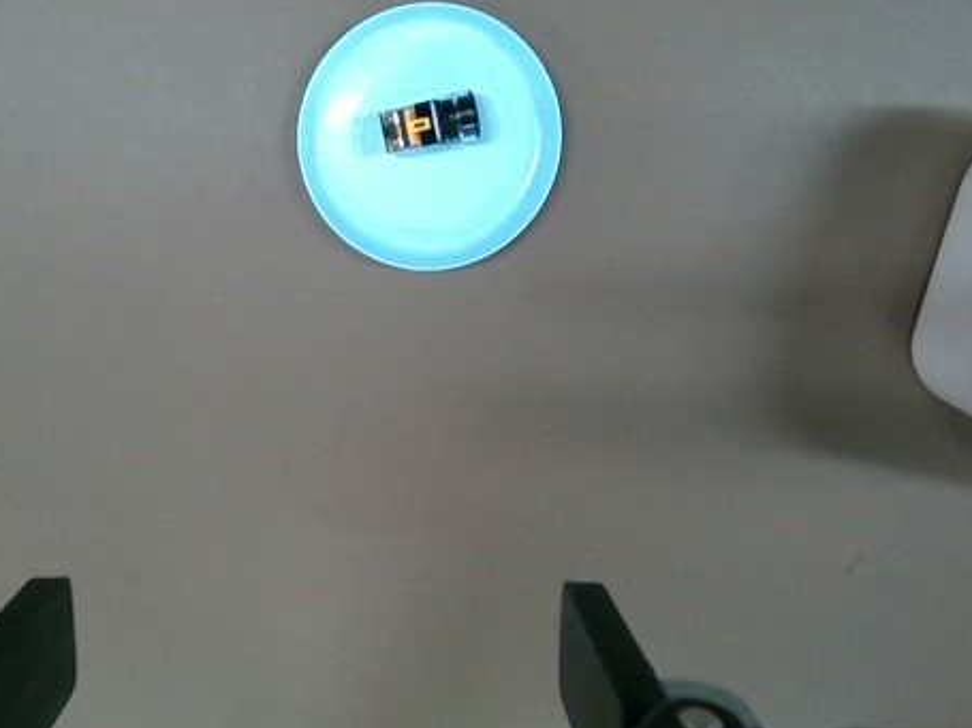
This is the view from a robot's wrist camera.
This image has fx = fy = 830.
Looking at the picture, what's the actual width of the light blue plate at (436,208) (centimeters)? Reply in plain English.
Width-wise, the light blue plate at (436,208) comes in at 18.6 cm.
